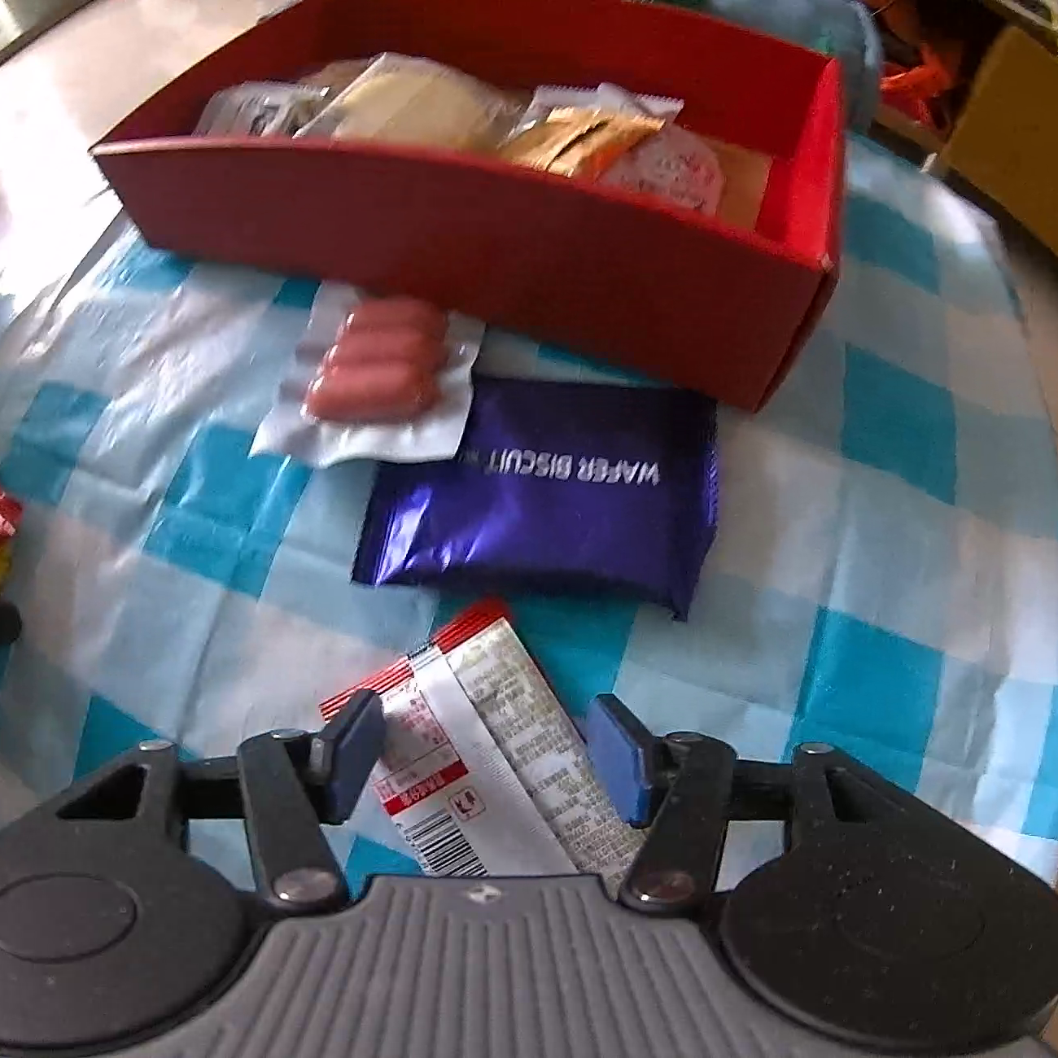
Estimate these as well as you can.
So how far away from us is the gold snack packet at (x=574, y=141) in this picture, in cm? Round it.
18cm
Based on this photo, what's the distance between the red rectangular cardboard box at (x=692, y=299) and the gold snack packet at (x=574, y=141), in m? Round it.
0.09m
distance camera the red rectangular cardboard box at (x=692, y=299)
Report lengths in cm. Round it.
15cm
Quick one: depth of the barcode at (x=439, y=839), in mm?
155mm
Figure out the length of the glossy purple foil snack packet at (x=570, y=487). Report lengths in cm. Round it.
10cm
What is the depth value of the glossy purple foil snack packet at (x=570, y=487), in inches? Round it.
7in
